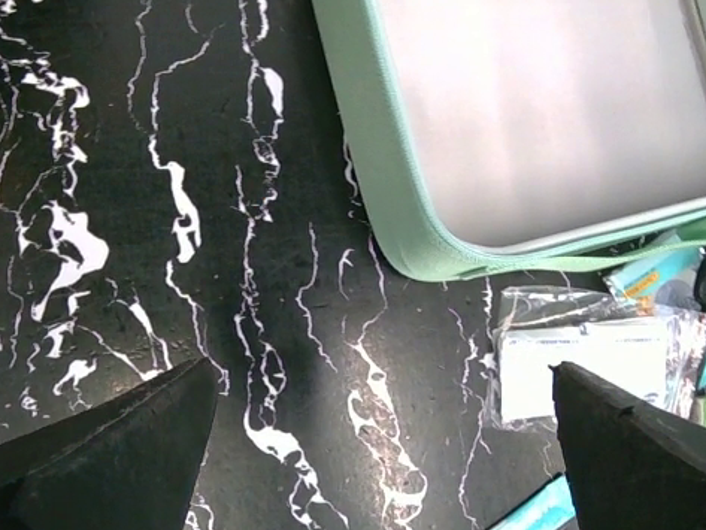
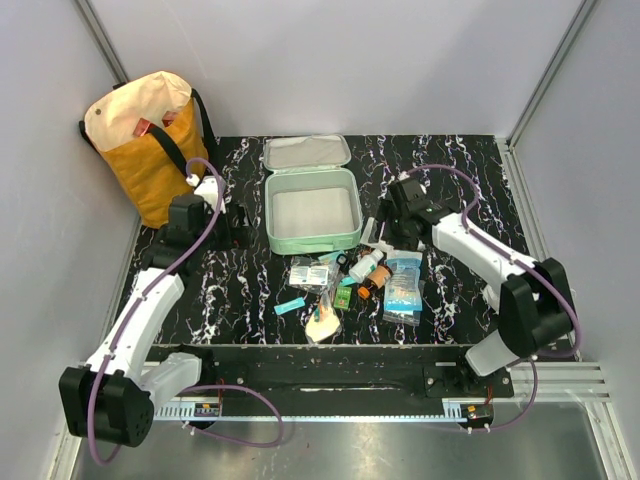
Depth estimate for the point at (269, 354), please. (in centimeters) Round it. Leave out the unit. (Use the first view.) 31
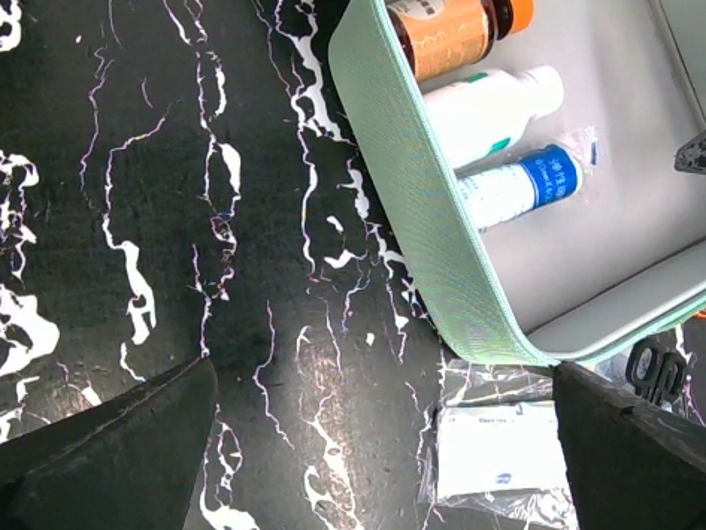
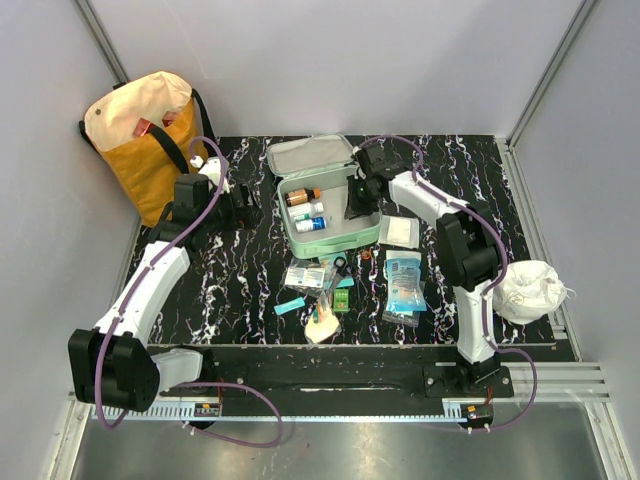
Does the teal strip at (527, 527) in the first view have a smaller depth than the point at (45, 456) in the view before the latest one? No
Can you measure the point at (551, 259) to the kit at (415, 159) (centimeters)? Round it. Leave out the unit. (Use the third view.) 13
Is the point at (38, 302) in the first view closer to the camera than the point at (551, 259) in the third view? Yes
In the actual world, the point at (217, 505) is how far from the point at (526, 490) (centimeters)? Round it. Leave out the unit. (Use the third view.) 18
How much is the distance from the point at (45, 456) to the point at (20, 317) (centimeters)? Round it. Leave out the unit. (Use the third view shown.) 23
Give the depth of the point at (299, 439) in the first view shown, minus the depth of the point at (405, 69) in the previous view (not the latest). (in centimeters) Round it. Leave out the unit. 4
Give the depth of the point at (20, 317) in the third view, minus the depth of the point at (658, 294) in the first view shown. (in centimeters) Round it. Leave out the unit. -5
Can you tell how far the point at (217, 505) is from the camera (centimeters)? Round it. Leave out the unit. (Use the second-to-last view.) 30
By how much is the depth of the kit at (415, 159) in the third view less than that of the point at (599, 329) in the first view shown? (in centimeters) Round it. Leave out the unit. 5
